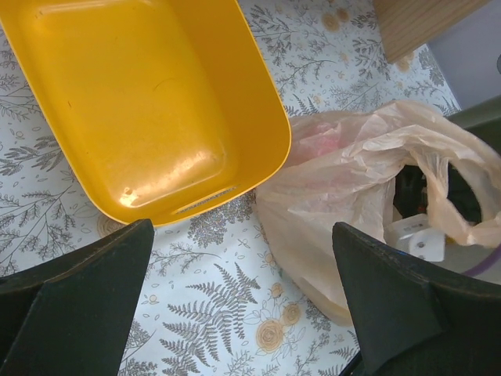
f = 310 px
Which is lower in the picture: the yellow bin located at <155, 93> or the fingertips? the fingertips
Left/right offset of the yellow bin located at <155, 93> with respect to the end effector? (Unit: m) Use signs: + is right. -0.112
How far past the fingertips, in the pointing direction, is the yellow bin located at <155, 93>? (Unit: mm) 257
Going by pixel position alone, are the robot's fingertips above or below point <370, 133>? below
